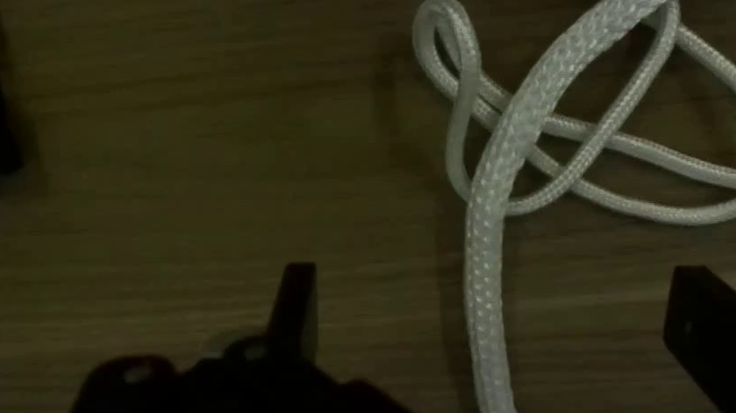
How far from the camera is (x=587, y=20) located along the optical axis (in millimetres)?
209

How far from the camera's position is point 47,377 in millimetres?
248

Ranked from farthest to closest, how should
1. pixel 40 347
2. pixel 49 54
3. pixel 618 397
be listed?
1. pixel 618 397
2. pixel 40 347
3. pixel 49 54

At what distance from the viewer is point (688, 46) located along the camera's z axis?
220 millimetres

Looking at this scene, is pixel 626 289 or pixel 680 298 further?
pixel 626 289

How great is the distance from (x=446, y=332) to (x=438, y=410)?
1.33 inches

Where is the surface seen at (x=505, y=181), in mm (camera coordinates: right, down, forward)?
(46, -8, 218)

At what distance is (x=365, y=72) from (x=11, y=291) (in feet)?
0.492

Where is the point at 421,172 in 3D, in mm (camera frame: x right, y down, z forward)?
(19, -12, 235)

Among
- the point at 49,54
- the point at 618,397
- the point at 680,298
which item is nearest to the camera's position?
the point at 680,298

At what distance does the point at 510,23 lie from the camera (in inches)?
8.75

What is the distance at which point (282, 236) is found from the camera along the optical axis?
0.784 feet

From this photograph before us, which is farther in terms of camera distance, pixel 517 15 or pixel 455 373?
pixel 455 373

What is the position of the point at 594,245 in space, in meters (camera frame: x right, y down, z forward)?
(0.085, 0.015, 0.247)

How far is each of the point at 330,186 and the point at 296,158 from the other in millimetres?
16

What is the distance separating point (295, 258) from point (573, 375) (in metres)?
0.120

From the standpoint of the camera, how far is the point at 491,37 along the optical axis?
0.223 metres

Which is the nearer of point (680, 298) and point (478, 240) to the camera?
point (680, 298)

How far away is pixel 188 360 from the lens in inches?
9.83

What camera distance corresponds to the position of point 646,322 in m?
0.257

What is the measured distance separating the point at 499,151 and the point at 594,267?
69 mm

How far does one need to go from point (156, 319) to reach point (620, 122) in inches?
7.08

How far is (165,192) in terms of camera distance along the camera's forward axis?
0.761ft
